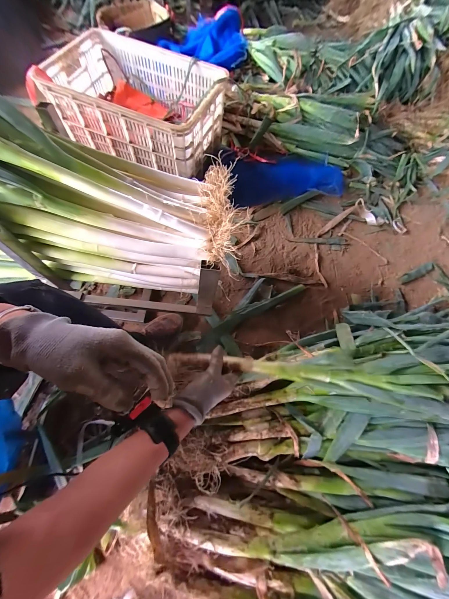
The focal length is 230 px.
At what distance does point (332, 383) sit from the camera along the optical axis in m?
0.49

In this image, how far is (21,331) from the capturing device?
0.21 meters

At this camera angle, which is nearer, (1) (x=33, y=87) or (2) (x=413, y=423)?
(2) (x=413, y=423)

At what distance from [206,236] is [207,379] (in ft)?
0.89

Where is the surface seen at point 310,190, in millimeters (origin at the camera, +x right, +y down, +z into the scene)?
(350, -443, 941)

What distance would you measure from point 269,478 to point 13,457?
57.9 centimetres

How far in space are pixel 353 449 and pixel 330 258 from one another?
0.61 metres

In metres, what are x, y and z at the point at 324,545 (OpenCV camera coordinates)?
(0.181, 0.445, 0.417)

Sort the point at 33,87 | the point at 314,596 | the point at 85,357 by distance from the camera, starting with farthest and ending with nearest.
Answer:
1. the point at 33,87
2. the point at 314,596
3. the point at 85,357

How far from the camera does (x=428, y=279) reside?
85.6cm

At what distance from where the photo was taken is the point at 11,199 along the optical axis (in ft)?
1.22

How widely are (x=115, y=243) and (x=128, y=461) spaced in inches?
13.83

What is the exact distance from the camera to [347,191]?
968mm

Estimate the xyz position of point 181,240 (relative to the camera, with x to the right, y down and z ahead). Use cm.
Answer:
(-8.6, -11.7, 45.9)

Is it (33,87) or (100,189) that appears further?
(33,87)

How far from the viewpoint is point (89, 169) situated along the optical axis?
0.42 meters

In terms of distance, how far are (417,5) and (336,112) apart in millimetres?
860

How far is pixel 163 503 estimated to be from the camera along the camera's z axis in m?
0.48

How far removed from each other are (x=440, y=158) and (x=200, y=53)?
1.21m

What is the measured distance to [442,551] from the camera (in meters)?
0.42

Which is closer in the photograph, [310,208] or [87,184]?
[87,184]

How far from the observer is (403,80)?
101.5 cm

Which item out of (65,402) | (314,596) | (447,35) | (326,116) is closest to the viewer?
(314,596)
